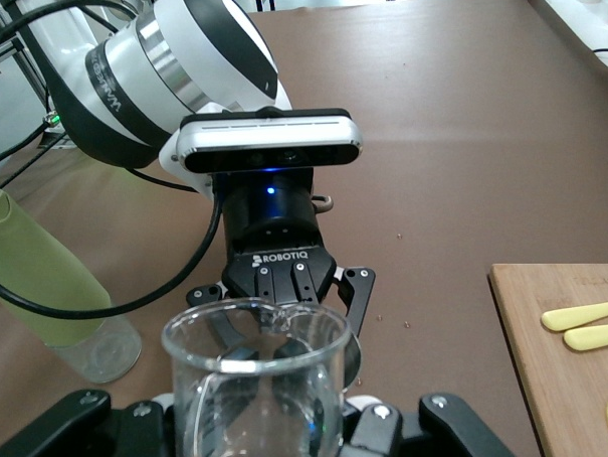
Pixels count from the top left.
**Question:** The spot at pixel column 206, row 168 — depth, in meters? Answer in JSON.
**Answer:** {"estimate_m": 0.233}

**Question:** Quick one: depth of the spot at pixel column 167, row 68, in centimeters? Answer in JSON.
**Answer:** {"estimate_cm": 26.7}

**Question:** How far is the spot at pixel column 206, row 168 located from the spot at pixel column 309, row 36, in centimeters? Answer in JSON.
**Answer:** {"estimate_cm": 99.4}

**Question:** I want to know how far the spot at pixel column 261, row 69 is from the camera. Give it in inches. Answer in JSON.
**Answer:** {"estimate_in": 11.3}

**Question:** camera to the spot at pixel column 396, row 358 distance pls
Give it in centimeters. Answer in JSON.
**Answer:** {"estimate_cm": 41.8}

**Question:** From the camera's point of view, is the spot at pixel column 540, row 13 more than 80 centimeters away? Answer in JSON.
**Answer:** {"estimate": true}

